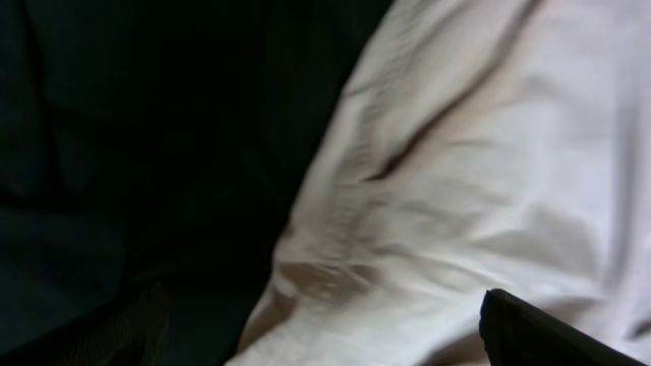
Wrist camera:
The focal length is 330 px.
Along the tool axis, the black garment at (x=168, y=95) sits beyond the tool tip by 10.0 centimetres.
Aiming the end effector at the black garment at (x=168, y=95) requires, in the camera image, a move up.
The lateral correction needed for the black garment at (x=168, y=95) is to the left.
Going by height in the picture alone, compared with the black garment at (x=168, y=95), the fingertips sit lower.
